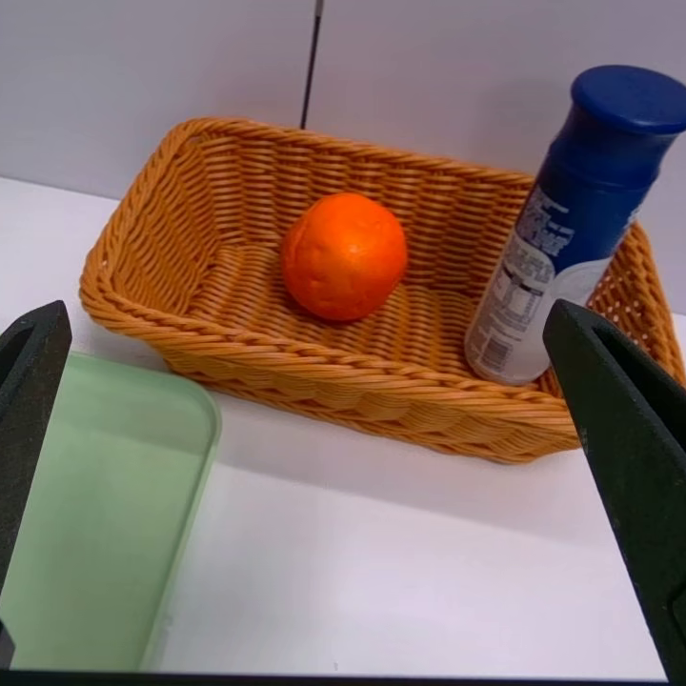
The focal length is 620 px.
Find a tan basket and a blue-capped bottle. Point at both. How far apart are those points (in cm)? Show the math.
Tan basket: pixel (181, 277), depth ~ 39.4 cm
Blue-capped bottle: pixel (634, 110), depth ~ 24.1 cm
Gap across the image ~ 20.1 cm
Depth gap = 39.4 - 24.1 = 15.3 cm
Total distance = sqrt(gap across the image**2 + depth gap**2) = sqrt(20.1**2 + 15.3**2) = 25.3 cm
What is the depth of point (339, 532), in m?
0.316
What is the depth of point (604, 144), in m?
0.251
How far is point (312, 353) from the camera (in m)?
0.278
